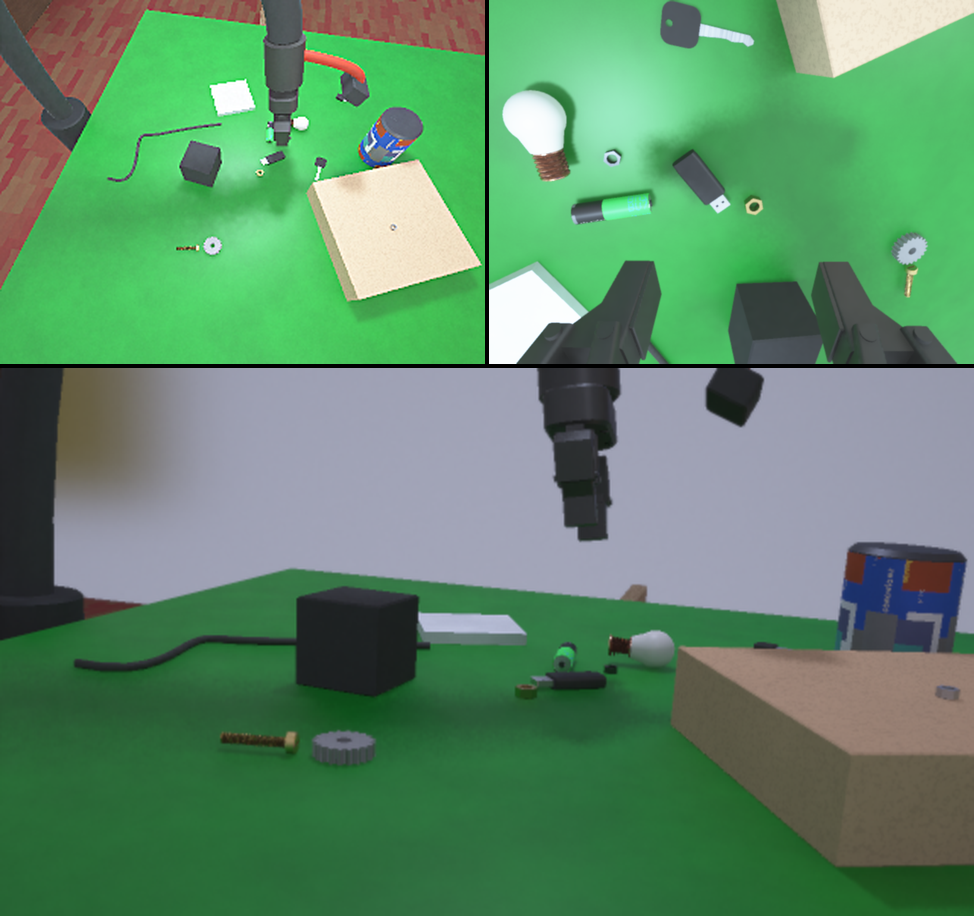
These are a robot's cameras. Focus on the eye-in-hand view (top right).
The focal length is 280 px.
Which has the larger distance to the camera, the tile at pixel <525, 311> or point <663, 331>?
Looks like point <663, 331>.

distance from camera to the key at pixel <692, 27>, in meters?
It's about 0.164 m away.

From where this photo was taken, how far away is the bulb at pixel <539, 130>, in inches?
About 5.8 in from the camera.

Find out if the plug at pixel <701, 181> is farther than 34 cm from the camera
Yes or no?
no

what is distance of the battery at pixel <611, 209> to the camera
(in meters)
The battery at pixel <611, 209> sits about 0.188 m away.

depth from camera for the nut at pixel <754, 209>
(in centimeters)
I'd estimate 22.2 cm.

